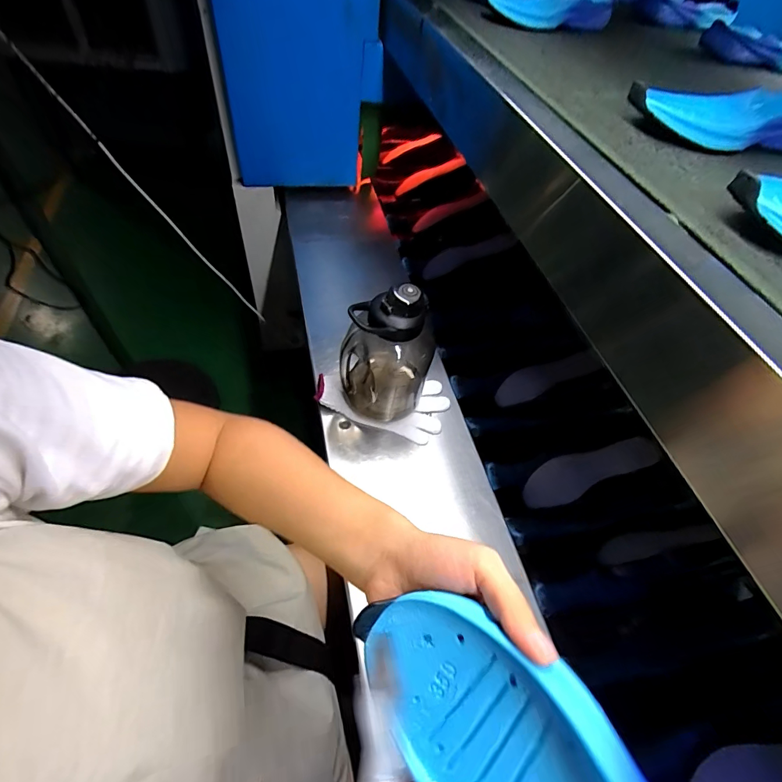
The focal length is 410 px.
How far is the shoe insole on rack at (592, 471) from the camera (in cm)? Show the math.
Endpoints: (523, 499), (652, 440)
True span ≈ 23.0 cm
Span in pixels = √((652 - 523)² + (499 - 440)²) = 142 px
Depth = focal length × true span / span in pixels = 410 × 23.0 / 142 = 66.4 cm
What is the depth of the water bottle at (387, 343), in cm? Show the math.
Endpoints: (405, 282), (376, 420)
True span ≈ 20.6 cm
Span in pixels = √((405 - 376)² + (420 - 282)²) = 141 px
Depth = focal length × true span / span in pixels = 410 × 20.6 / 141 = 59.9 cm
